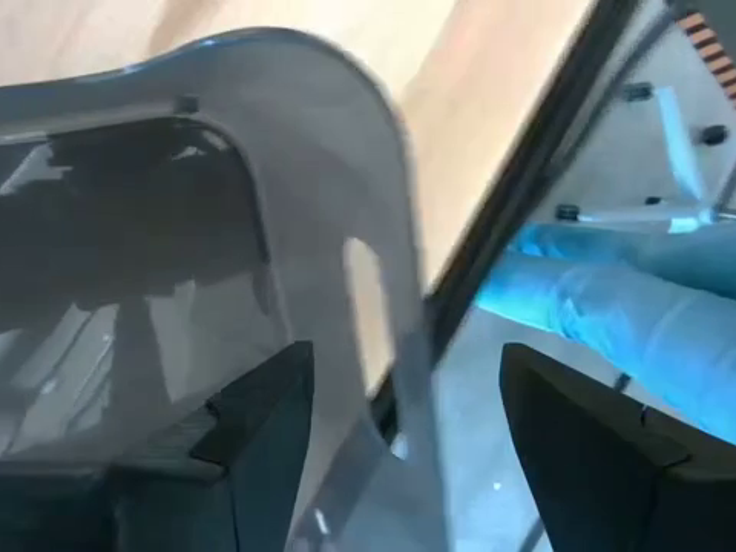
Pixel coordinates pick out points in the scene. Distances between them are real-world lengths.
Query: How much distance lies between pixel (258,62) and pixel (710,203), point to point?
Result: 1532 mm.
Query: Pixel (686,164) and pixel (131,154): distance?
Result: 1546 mm.
Query: Which is at a greater distance from the camera, pixel (258,62) or pixel (620,525)?
Result: Pixel (258,62).
Query: Looking at this photo, is pixel (545,114) farther from the camera than pixel (131,154)?
Result: Yes.
Query: Please compare pixel (686,164) and pixel (184,183) and say which is nearer to the camera.
Result: Pixel (184,183).
Query: What's the straight distance from pixel (184,183) over to pixel (545,114)?
Result: 145 mm.
Query: How far away does pixel (710,203) sit from the point where this was shot?
Result: 1330 mm.
